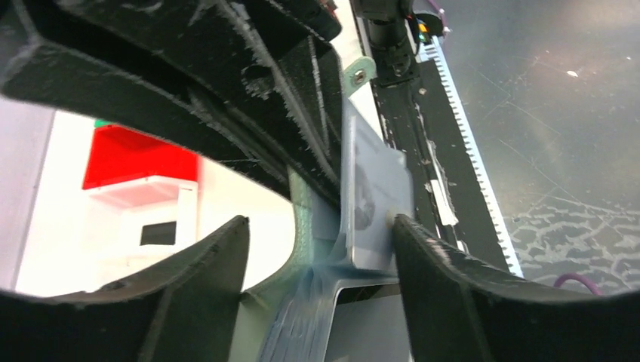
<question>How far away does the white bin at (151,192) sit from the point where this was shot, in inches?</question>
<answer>21.5</answer>
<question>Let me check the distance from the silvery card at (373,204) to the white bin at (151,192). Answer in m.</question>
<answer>0.522</answer>
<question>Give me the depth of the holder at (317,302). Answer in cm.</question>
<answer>10.8</answer>
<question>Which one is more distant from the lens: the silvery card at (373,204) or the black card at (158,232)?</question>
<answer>black card</answer>
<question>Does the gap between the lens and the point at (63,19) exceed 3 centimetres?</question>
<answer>Yes.</answer>
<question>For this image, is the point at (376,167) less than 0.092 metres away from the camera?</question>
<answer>No.</answer>
